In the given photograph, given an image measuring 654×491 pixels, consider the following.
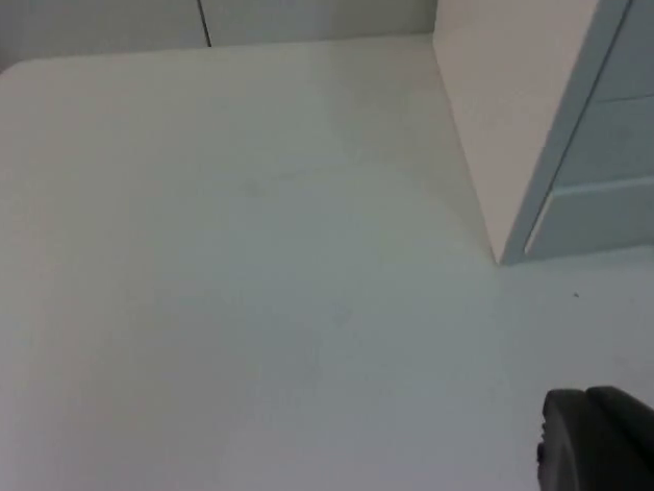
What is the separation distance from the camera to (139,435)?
0.446 meters

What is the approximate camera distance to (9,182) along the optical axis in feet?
1.870

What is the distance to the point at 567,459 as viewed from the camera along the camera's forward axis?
0.102 meters

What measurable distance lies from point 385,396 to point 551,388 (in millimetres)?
118

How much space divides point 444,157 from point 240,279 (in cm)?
21.2

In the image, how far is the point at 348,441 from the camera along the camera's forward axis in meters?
0.439

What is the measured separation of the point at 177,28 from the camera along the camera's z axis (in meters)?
0.631

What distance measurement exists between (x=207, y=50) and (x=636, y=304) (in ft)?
1.512

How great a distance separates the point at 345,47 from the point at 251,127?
0.448ft

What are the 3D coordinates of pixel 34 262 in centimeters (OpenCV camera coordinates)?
(-23.7, 1.4, 52.6)

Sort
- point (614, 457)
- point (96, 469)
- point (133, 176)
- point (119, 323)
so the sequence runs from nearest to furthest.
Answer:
point (614, 457) → point (96, 469) → point (119, 323) → point (133, 176)

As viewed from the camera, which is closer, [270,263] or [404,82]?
[270,263]

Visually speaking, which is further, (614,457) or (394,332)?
(394,332)

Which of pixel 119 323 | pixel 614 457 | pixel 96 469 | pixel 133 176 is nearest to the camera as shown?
pixel 614 457

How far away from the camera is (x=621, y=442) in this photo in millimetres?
94

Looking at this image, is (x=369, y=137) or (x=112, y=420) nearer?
(x=112, y=420)

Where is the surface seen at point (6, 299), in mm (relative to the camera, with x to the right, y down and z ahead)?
(-251, 43, 507)

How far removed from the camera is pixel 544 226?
1.519 ft

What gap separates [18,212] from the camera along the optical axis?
553 millimetres

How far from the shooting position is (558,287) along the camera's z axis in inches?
19.57

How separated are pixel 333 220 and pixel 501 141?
15.2cm

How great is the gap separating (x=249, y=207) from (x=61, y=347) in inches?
7.20

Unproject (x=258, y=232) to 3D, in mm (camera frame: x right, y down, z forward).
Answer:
(-57, -10, 534)
